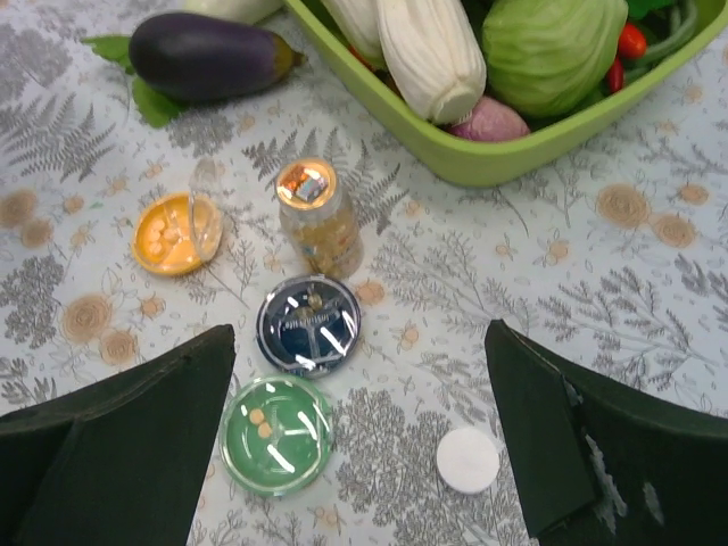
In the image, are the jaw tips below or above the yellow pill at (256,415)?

above

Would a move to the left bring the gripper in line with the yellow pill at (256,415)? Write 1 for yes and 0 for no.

1

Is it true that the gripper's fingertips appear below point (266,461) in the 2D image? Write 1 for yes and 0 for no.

0

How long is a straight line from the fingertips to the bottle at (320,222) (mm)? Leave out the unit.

137

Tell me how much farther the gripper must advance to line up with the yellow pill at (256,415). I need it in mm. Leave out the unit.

40

